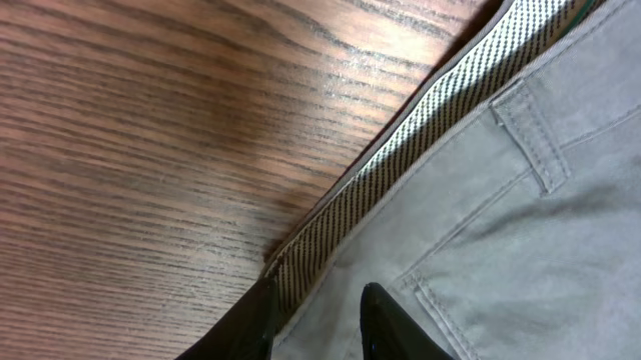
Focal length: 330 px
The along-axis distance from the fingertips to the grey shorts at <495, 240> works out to 0.030 meters.
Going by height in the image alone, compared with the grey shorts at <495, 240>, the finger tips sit lower.
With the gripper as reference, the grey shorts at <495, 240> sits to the right.
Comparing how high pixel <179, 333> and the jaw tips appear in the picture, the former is lower.
